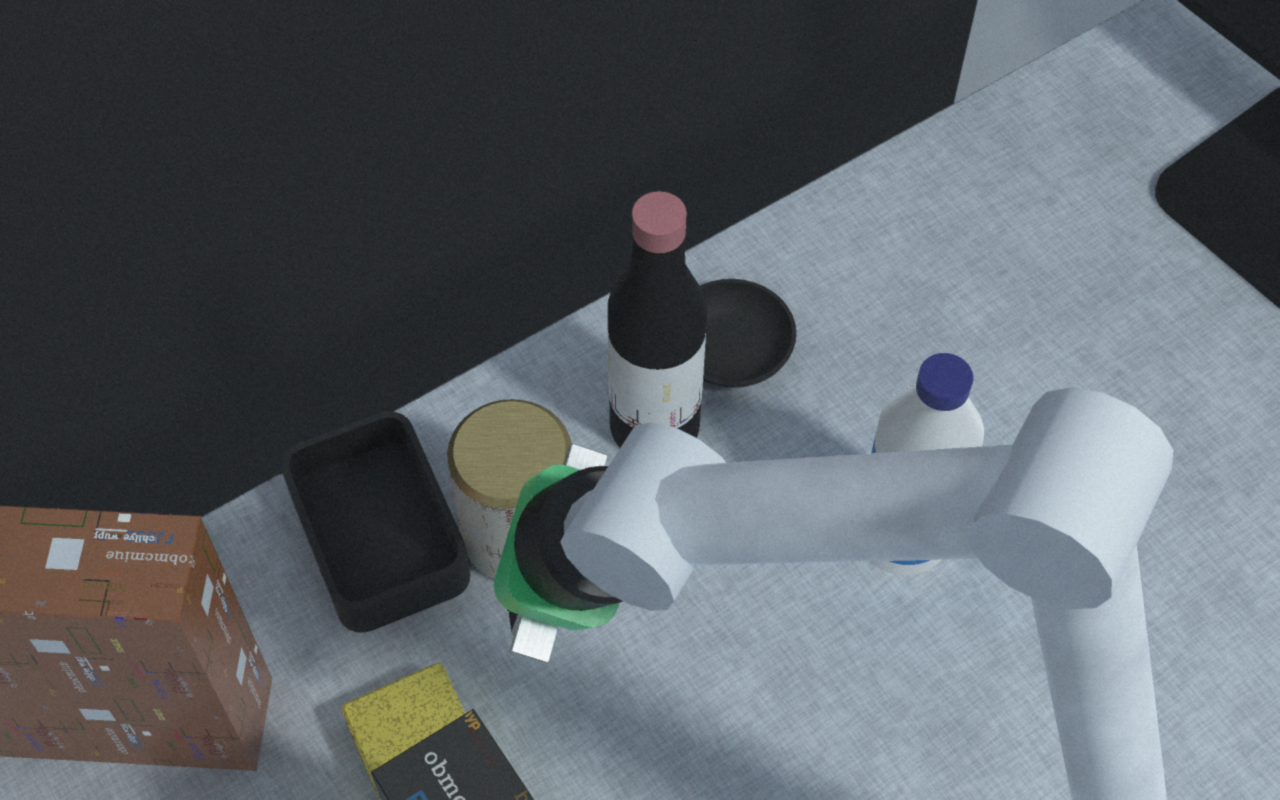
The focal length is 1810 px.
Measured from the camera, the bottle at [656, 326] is one hundred six centimetres away.
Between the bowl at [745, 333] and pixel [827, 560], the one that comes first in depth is pixel [827, 560].
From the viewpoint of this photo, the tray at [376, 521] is one hundred sixteen centimetres away.
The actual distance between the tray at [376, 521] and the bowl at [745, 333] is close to twenty-eight centimetres.
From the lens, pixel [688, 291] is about one hundred five centimetres away.
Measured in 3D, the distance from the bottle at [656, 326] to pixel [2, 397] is seventy-one centimetres.
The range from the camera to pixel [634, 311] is one hundred six centimetres.
